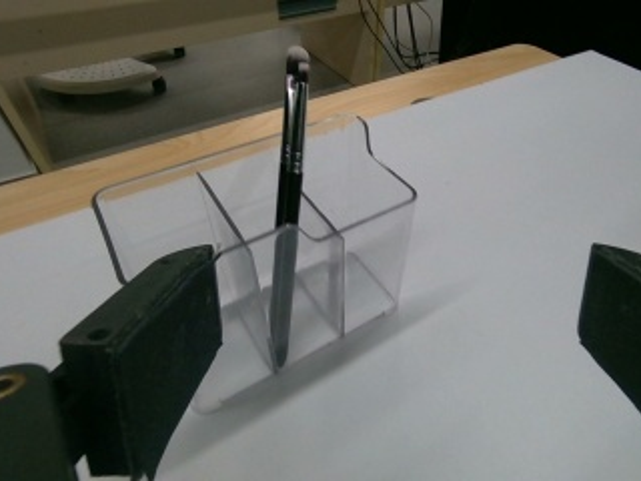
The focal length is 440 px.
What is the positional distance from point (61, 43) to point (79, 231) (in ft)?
3.643

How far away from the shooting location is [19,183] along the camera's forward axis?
39.1 centimetres

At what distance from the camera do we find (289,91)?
20.3 cm

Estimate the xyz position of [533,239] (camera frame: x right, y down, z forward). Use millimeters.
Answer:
(151, -1, 296)

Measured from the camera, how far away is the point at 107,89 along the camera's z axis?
1.659 m

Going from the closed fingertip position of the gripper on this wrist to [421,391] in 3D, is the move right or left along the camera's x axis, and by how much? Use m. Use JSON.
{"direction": "right", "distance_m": 0.034}

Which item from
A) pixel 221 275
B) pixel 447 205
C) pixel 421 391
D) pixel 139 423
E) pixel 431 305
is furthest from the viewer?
pixel 447 205

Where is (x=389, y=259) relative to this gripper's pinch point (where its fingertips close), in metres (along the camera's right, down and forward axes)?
(0.017, 0.002, 0.109)

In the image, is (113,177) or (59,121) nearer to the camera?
(113,177)

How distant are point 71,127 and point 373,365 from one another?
1733 mm

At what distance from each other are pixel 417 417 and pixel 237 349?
9.5 cm

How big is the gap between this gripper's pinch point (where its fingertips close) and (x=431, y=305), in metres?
0.159

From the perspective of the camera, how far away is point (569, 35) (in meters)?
1.263

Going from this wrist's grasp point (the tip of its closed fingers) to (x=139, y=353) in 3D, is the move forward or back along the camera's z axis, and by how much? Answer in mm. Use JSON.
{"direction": "back", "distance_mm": 45}

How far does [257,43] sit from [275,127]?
1914 millimetres

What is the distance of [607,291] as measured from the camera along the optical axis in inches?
3.21

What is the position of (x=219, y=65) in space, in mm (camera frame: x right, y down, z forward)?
(-447, -783, 1978)

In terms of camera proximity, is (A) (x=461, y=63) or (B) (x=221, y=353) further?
(A) (x=461, y=63)

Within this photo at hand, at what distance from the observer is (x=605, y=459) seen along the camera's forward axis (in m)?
0.192

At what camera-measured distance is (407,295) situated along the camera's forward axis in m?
0.266

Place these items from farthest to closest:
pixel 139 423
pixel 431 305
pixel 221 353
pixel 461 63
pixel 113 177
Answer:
pixel 461 63 > pixel 113 177 > pixel 431 305 > pixel 221 353 > pixel 139 423

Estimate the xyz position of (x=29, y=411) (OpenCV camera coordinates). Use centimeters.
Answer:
(-3.6, 2.1, 5.6)

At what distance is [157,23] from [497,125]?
116.2cm

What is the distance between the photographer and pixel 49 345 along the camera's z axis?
252mm

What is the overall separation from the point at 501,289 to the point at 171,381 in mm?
235

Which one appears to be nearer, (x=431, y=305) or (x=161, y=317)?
(x=161, y=317)

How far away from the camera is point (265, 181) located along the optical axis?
21.9 centimetres
